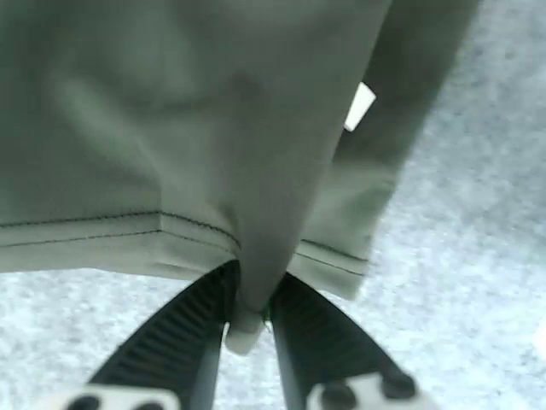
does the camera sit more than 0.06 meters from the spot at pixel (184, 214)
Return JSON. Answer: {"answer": true}
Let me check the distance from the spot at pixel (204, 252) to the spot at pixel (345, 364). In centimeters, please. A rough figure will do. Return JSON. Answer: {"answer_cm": 7}
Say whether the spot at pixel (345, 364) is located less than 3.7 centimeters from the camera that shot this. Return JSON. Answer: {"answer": false}
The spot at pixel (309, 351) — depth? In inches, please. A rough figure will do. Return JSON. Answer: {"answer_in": 4}
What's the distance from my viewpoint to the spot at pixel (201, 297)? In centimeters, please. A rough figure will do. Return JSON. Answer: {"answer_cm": 11}
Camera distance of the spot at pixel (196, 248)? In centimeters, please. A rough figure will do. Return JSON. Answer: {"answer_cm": 14}
